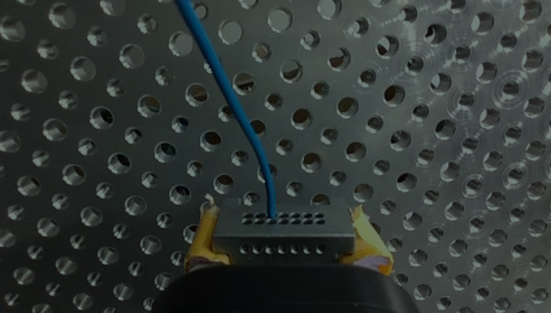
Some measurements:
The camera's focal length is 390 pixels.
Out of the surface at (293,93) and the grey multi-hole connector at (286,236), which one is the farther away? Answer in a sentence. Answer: Depth comparison of the surface at (293,93) and the grey multi-hole connector at (286,236): the farther is the surface at (293,93).
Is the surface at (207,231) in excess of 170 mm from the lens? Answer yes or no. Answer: No.
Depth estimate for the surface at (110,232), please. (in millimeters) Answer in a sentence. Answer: The camera is separated from the surface at (110,232) by 177 mm.
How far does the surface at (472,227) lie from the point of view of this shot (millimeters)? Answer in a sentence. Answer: Seen from the camera, the surface at (472,227) lies at a depth of 190 mm.
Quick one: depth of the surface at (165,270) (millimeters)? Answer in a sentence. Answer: The distance between the camera and the surface at (165,270) comes out to 185 mm.
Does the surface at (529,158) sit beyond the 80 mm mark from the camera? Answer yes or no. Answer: Yes.
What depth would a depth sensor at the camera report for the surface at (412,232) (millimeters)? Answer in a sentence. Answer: The z-distance from the camera to the surface at (412,232) is 187 mm.
